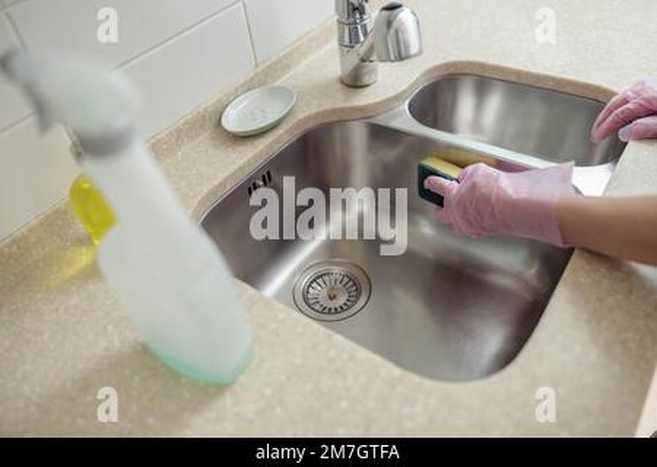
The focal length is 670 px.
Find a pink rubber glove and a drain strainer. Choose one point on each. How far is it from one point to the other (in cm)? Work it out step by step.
Pink rubber glove: pixel (504, 202), depth ~ 81.4 cm
Drain strainer: pixel (332, 291), depth ~ 97.6 cm
Offset in the image plane ~ 24.2 cm
Depth offset = 97.6 - 81.4 = 16.2 cm
Total distance = sqrt(offset in the image plane**2 + depth offset**2) = sqrt(24.2**2 + 16.2**2) = 29.1 cm
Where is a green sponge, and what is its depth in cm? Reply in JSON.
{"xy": [438, 171], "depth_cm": 92.8}
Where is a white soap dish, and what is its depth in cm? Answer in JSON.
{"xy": [257, 110], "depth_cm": 97.6}
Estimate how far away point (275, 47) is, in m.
1.027
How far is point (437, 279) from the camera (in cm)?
97.5
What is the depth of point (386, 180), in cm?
102.7
